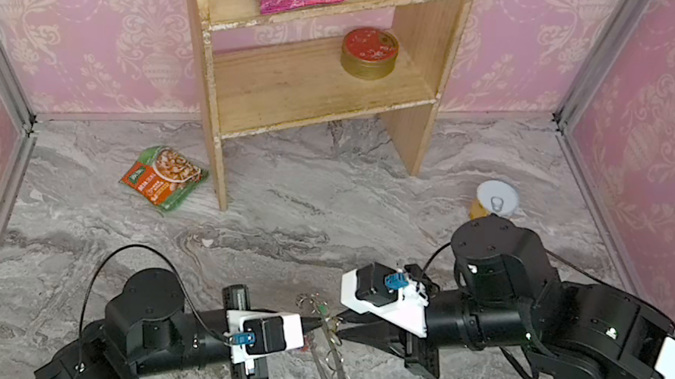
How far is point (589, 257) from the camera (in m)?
1.009
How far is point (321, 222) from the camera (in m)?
1.059
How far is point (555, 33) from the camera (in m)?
1.113
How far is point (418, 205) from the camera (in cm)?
108.8
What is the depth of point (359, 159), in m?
1.165
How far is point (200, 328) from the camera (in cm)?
50.5
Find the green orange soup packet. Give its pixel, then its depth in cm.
(163, 177), 111.1 cm
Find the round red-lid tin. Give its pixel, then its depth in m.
(366, 53), 0.986 m
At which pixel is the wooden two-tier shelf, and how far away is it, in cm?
(272, 90), 98.5 cm
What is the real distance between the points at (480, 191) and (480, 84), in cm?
29.4
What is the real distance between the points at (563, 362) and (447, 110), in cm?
88.1
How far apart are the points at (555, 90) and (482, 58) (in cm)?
20.9
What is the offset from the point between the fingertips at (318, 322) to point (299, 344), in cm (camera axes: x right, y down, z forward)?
-2.7, -0.9, -10.7
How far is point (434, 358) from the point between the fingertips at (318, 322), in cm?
12.6
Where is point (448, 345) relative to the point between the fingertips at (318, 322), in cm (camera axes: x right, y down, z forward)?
11.8, 0.1, -8.1
